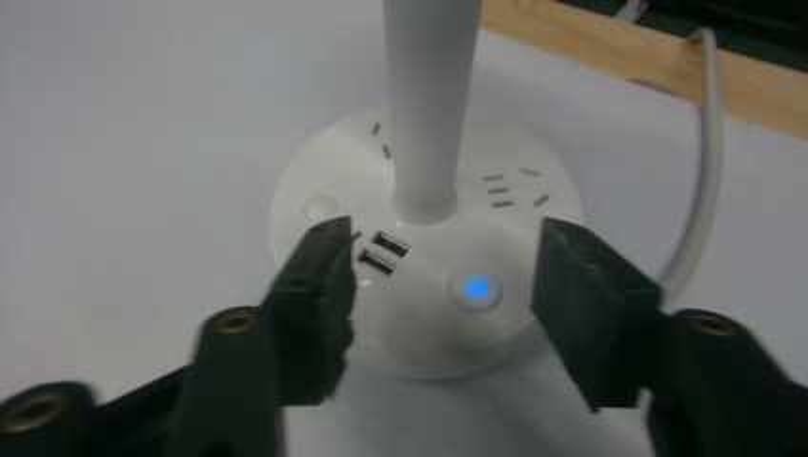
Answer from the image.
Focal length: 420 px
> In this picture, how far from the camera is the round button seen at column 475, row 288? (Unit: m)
0.131 m.
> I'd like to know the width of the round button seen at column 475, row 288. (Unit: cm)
1.6 cm.
